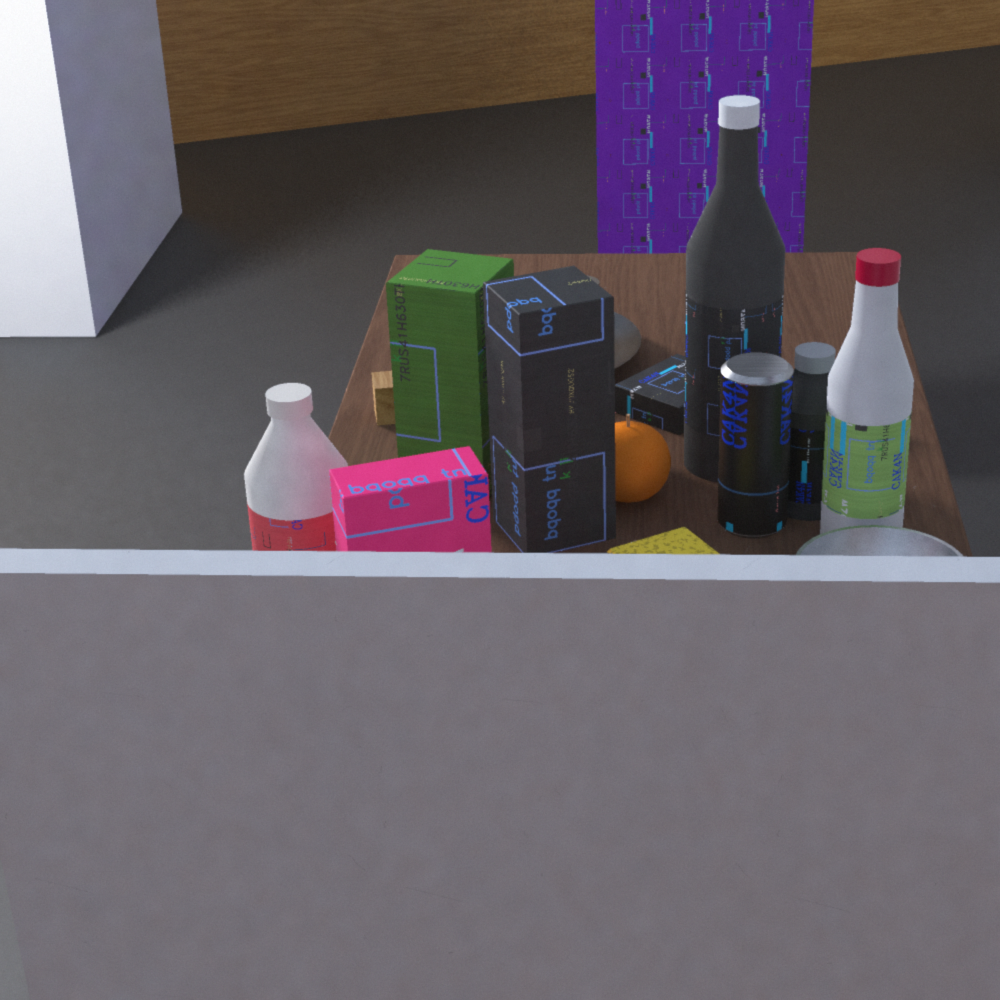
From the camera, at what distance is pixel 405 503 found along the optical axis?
3.680ft

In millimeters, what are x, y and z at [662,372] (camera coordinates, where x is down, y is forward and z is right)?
(-111, 1599, 142)

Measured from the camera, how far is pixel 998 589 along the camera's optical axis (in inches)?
28.33

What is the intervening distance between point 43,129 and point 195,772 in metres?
2.802

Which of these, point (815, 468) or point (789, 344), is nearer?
point (815, 468)

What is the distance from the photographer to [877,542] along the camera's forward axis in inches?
51.93

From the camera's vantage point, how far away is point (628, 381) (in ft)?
5.200

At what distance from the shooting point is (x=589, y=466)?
1359 mm

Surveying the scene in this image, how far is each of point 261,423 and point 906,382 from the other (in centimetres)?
204.6

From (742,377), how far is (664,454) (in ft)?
0.389

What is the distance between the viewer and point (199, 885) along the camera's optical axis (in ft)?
2.705

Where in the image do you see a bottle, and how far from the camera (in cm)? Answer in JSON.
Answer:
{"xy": [729, 282], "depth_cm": 138.9}

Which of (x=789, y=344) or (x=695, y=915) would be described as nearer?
(x=695, y=915)

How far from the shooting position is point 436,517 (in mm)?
1133

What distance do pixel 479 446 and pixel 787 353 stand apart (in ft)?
1.297

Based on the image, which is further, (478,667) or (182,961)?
(182,961)

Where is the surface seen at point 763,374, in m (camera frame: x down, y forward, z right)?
(-0.091, 1.331, 0.191)

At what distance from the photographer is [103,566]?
0.755m
